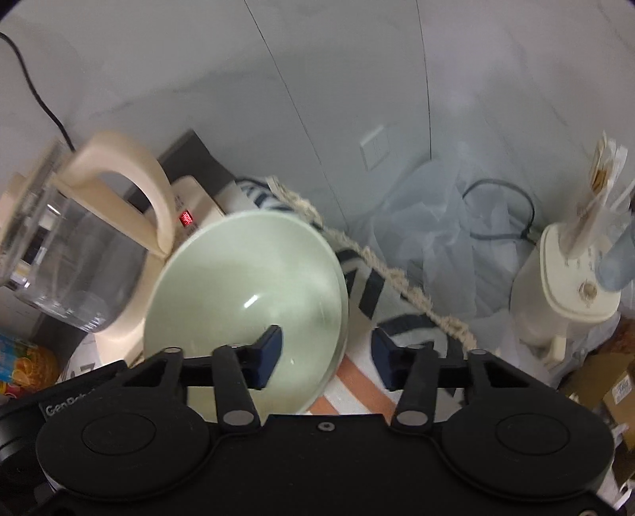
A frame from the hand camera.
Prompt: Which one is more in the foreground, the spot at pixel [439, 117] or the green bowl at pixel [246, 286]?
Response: the green bowl at pixel [246, 286]

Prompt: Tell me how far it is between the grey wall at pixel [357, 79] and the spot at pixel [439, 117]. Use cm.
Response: about 32.3 cm

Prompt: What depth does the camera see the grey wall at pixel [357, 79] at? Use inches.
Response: about 19.4 in

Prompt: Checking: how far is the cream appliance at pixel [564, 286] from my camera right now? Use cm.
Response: about 38.2 cm

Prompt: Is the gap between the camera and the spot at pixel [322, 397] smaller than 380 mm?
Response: yes

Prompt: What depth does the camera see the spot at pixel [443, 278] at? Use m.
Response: about 0.692 m

